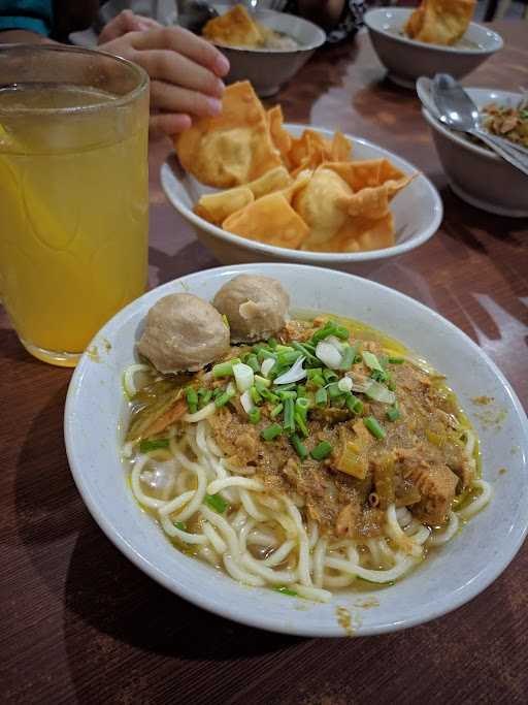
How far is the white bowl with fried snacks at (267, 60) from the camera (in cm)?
48.1
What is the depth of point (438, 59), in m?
0.56
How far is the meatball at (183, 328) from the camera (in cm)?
20.8
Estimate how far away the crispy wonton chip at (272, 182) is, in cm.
32.0
